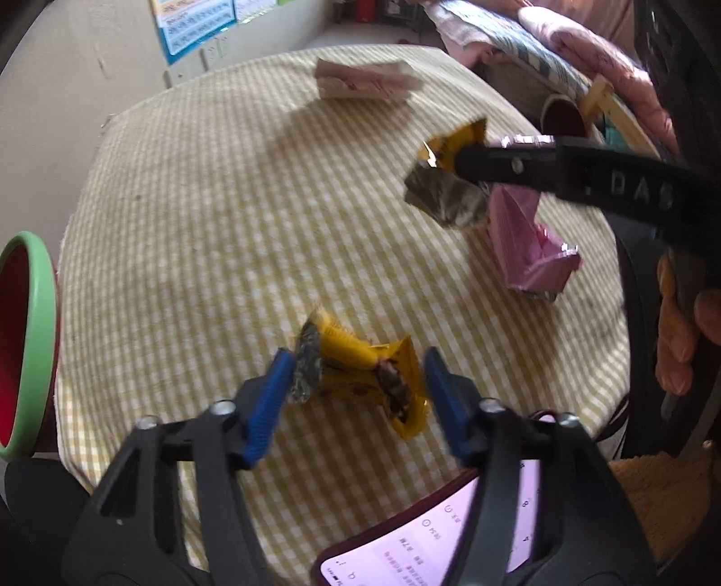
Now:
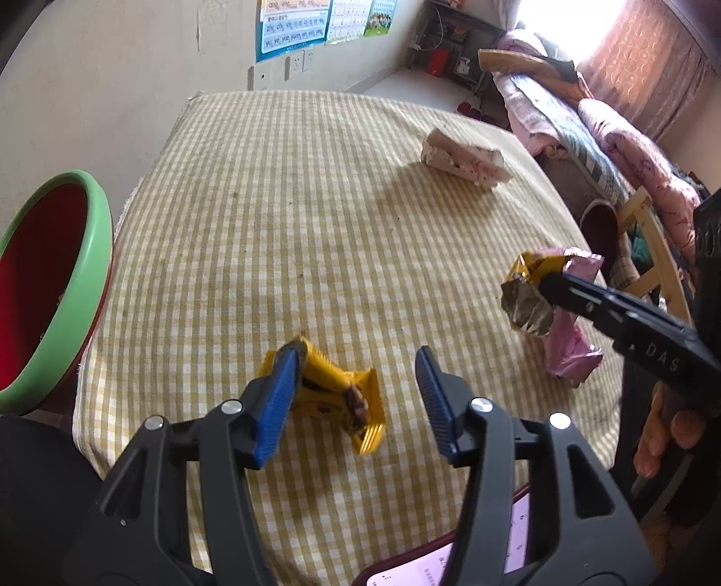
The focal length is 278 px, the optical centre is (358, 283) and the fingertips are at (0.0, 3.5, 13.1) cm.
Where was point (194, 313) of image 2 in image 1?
[117, 317]
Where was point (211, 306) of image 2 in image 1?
[128, 306]
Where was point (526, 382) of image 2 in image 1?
[481, 305]
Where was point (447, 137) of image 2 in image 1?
[336, 63]
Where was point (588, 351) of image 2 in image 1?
[560, 251]
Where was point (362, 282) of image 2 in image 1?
[251, 238]
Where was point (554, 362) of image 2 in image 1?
[514, 272]
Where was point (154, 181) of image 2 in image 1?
[78, 213]
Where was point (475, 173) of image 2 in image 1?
[379, 90]
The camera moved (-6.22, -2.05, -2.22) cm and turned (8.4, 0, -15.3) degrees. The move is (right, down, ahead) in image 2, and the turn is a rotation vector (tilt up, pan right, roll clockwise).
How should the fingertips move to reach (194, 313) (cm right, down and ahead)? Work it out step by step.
Match in image 1: (117, 317)
Lens distortion: too large to triangulate
Depth by eye ≈ 15.4 cm
Right of the camera ≈ -10.4 cm
Down from the camera ≈ 1.9 cm
From the fingertips = (right, down, depth) - fingertips = (-10.4, 1.9, 15.4) - (0.0, 3.5, 13.1) = (-10.4, -1.6, 2.3) cm
Between the fingers? no
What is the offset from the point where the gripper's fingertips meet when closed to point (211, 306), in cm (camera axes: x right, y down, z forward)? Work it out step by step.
Match in image 1: (128, 306)
Lens distortion: too large to triangulate
Depth by eye ≈ 15.9 cm
Right of the camera ≈ -9.4 cm
Down from the camera ≈ 1.5 cm
From the fingertips = (right, down, depth) - fingertips = (-9.4, 1.5, 15.9) - (0.0, 3.5, 13.1) = (-9.4, -2.0, 2.8) cm
Between the fingers? no
